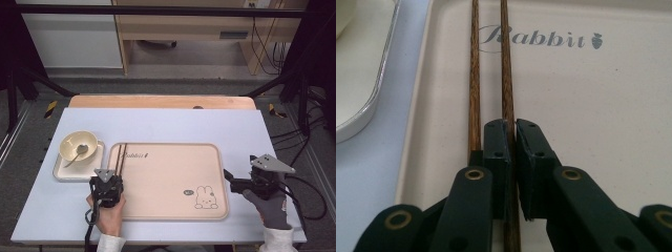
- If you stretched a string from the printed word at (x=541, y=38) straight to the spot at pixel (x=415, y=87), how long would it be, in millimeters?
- 104 mm.
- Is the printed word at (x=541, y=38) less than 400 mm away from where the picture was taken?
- Yes.
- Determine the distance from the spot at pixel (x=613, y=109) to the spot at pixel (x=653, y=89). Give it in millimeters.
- 39 mm.
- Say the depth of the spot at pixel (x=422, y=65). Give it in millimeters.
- 124 mm.
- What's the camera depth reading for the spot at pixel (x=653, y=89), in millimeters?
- 160 mm.
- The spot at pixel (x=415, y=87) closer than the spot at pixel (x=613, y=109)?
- Yes.
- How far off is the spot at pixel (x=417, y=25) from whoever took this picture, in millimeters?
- 161 mm.
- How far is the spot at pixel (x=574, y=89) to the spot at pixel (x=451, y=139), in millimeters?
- 85 mm.
